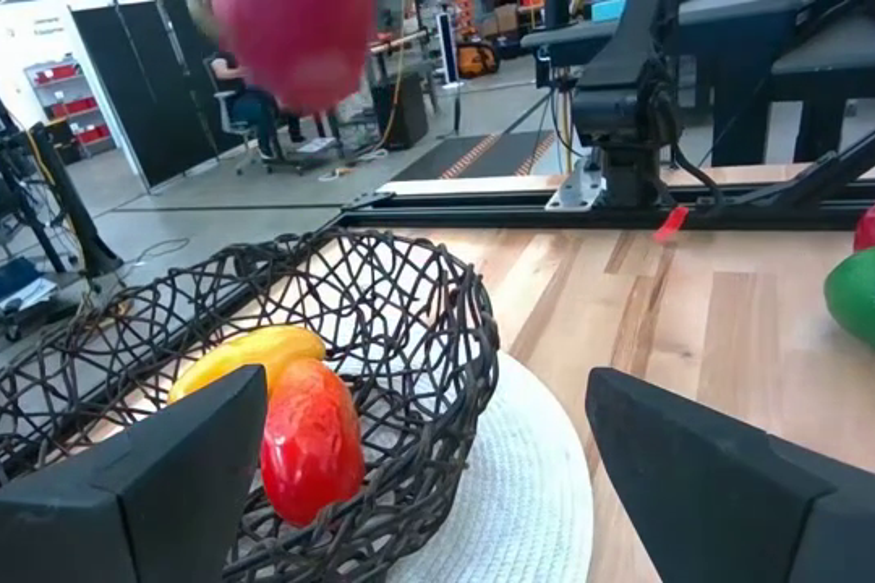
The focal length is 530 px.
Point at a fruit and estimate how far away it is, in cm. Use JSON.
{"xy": [861, 280], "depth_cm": 32.0}
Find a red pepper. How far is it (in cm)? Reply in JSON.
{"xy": [310, 436], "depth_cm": 25.0}
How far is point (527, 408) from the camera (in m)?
0.356
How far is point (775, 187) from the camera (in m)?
0.490
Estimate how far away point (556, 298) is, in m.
0.470
